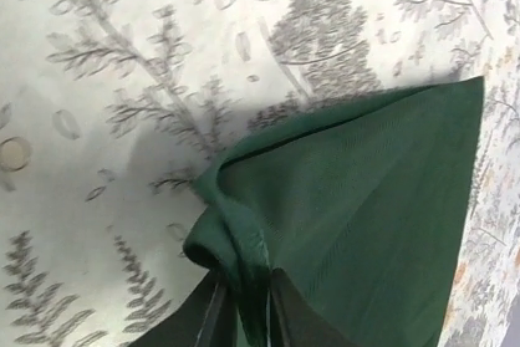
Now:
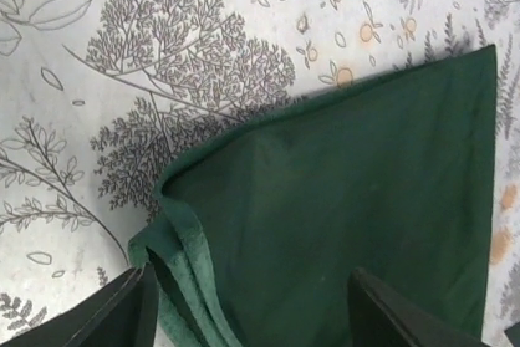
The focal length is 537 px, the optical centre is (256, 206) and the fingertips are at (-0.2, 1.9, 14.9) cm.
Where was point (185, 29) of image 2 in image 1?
[335, 40]
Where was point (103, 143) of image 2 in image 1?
[256, 126]
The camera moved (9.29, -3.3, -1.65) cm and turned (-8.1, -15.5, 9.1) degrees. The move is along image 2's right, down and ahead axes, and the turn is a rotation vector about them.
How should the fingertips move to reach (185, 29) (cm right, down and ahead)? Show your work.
Same point in image 1: (335, 40)
Lens distortion: small
Without the rotation = (335, 40) rotated by (8.1, 15.5, -9.1) degrees = (464, -89)
Shift in x = 464 - 185 = 279 px
Pixels from centre = 464 - 256 = 208 px
Depth = (focal length * move right - pixels from centre * move ahead) / shift = (537 * 9.29 - 208 * (-1.65)) / 279 = (4988.73 - (-343.2)) / 279 = 5331.93 / 279 = 19.1 cm
Right of the camera = (x - centre x) * depth / focal length = (185 - 256) * 19.1 / 537 = -2.5 cm
Down from the camera = (y - centre y) * depth / focal length = (29 - 206) * 19.1 / 537 = -6.3 cm
From the fingertips = (right, down, depth) - fingertips = (-2.5, -6.3, 19.1) - (-0.2, 1.9, 14.9) = (-2.3, -8.2, 4.2) cm
Between the fingers? no
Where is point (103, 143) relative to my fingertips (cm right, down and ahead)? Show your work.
Same point in image 1: (256, 126)
Lens distortion: small
Without the rotation = (256, 126) rotated by (8.1, 15.5, -9.1) degrees = (387, 31)
Shift in x = 387 - 103 = 284 px
Pixels from centre = 387 - 256 = 131 px
Depth = (focal length * move right - pixels from centre * move ahead) / shift = (537 * 9.29 - 131 * (-1.65)) / 284 = (4988.73 - (-216.15)) / 284 = 5204.88 / 284 = 18.3 cm
Right of the camera = (x - centre x) * depth / focal length = (103 - 256) * 18.3 / 537 = -5.2 cm
Down from the camera = (y - centre y) * depth / focal length = (143 - 206) * 18.3 / 537 = -2.1 cm
From the fingertips = (right, down, depth) - fingertips = (-5.2, -2.1, 18.3) - (-0.2, 1.9, 14.9) = (-5.0, -4.0, 3.4) cm
Between the fingers? no
